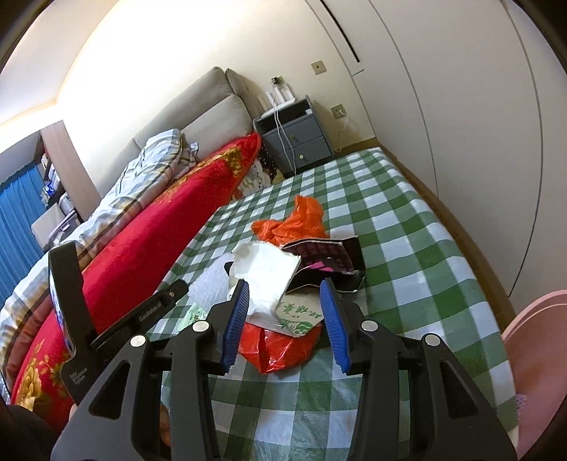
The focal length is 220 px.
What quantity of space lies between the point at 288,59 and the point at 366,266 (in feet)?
4.855

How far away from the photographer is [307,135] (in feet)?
3.560

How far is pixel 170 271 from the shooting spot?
41.2 cm

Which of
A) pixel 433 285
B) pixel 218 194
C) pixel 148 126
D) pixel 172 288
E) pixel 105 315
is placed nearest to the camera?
pixel 433 285

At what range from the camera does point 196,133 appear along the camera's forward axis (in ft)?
3.859

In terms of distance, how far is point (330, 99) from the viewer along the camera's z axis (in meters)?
1.234

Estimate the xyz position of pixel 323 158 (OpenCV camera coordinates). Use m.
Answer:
(0.221, -0.413, 1.141)

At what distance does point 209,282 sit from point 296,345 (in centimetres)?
14.9

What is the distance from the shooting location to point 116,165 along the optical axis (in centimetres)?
140.4

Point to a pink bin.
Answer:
(539, 358)

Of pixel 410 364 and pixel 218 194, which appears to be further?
pixel 218 194

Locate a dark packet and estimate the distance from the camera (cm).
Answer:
(330,259), 19.9 cm

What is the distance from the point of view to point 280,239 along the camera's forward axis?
0.246 m

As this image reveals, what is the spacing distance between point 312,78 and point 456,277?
1.469 m

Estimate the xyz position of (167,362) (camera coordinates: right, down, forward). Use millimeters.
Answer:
(-44, 49, 63)

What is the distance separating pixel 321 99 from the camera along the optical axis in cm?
124.2

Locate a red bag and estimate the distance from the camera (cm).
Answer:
[280, 348], 15.7 cm

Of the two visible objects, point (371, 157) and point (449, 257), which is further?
point (371, 157)

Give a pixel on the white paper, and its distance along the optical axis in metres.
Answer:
(266,273), 0.155 metres

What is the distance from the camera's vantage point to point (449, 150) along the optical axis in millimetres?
406

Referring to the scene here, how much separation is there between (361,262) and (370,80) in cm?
99.3
